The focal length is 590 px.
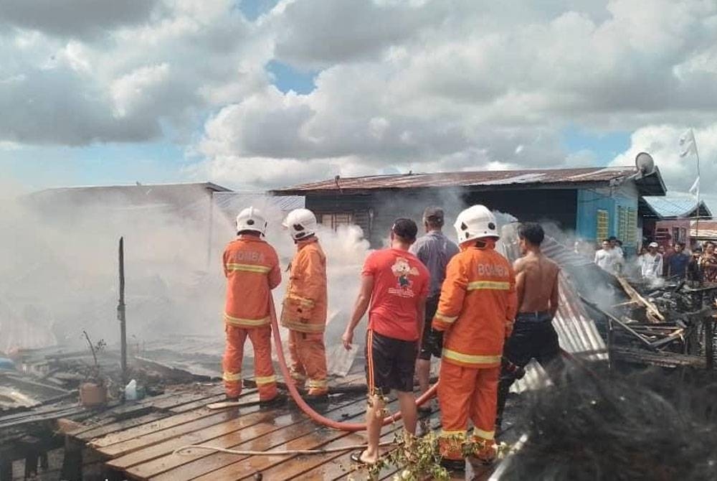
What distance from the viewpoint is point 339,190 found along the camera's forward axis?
671 inches

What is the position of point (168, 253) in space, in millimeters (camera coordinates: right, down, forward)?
(-6455, 452, 20031)

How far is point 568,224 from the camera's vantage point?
50.7 feet

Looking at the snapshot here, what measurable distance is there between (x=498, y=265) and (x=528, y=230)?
982 mm

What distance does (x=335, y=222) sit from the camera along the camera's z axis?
58.7 ft

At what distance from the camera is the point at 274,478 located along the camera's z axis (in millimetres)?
3990

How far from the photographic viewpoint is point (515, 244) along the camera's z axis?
858 centimetres

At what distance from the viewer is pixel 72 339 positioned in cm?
1125

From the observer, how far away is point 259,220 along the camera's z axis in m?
5.88

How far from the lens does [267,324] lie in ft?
18.8

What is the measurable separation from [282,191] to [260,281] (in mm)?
13253

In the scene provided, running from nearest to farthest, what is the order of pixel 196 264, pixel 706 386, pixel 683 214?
pixel 706 386 < pixel 196 264 < pixel 683 214

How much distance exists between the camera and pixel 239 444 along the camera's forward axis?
465cm

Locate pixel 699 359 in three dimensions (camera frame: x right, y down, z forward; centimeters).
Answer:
(369, 128, 636)

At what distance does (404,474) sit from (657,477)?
1586 millimetres

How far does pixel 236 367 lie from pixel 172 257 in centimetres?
1457

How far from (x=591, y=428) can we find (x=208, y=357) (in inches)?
294

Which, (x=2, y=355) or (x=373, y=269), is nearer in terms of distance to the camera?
(x=373, y=269)

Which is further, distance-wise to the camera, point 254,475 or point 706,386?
point 254,475

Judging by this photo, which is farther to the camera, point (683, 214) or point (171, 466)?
point (683, 214)

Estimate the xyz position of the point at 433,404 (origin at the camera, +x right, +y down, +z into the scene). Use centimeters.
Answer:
(72, 157, 565)

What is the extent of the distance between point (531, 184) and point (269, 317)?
10250 millimetres

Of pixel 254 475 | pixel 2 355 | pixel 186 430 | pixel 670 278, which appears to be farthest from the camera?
pixel 670 278
